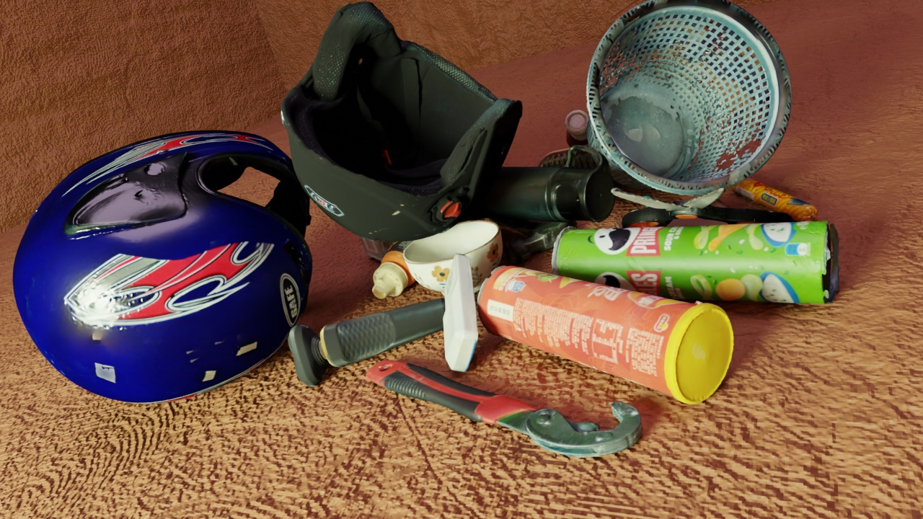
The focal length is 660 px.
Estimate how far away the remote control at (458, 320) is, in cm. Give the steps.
Opposite edges: (456, 254), (463, 371)
Actual span across the line of sight ≈ 11.2 cm
Span in the image = √((463 − 456)² + (371 − 254)²) = 117 px
Depth = focal length × actual span ÷ span in the image = 660 × 11.2 ÷ 117 = 63.2 cm
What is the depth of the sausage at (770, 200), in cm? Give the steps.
Opposite edges: (739, 183), (817, 218)
Actual span across the line of sight ≈ 9.5 cm
Span in the image = √((817 − 739)² + (218 − 183)²) = 85 px
Depth = focal length × actual span ÷ span in the image = 660 × 9.5 ÷ 85 = 73.8 cm
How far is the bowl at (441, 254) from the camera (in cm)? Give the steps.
Opposite edges: (403, 256), (501, 256)
Actual span across the line of sight ≈ 11.2 cm
Span in the image = 501 − 403 = 98 px
Depth = focal length × actual span ÷ span in the image = 660 × 11.2 ÷ 98 = 75.4 cm
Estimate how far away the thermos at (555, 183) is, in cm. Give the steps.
Opposite edges: (480, 202), (614, 201)
Actual span across the line of sight ≈ 16.7 cm
Span in the image = √((614 − 480)² + (202 − 201)²) = 134 px
Depth = focal length × actual span ÷ span in the image = 660 × 16.7 ÷ 134 = 82.3 cm
